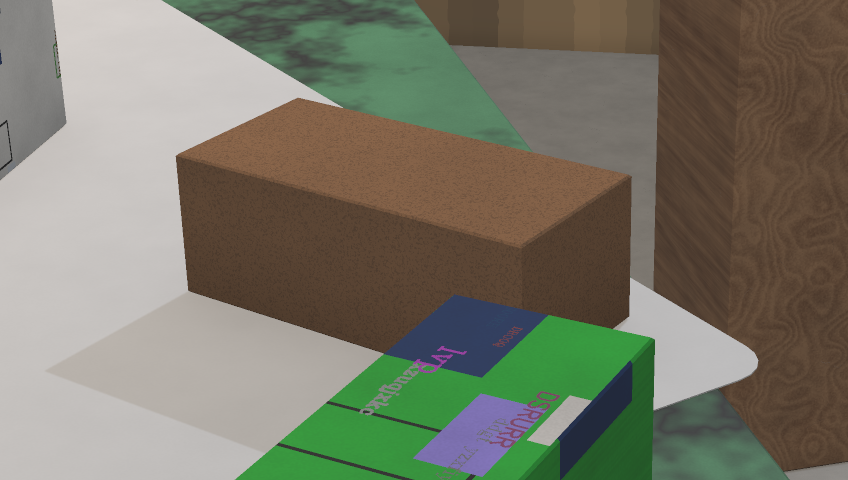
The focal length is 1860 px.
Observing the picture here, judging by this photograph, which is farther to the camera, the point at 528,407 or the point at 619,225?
the point at 619,225

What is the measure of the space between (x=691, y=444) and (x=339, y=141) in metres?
0.18

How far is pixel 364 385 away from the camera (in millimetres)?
487

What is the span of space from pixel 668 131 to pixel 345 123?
1.48 metres

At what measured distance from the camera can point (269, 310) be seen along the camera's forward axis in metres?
0.69

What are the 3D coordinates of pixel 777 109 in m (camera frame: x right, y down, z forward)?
(0.370, -0.137, 1.952)

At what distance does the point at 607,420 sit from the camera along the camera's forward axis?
48.6 cm

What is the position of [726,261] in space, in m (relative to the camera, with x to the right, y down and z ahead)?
(0.329, 0.023, 2.026)

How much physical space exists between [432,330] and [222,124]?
0.39 meters

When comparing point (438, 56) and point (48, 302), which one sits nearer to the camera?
point (48, 302)

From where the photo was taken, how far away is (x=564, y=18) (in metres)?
3.50

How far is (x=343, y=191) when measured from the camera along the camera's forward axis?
2.146 feet

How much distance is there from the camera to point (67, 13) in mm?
1043

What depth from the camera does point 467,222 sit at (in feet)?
2.06

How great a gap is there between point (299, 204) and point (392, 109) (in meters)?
0.23

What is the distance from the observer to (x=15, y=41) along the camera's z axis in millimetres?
825

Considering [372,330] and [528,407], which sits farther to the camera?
[372,330]

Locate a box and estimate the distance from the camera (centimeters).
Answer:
(396,225), 63.8 centimeters
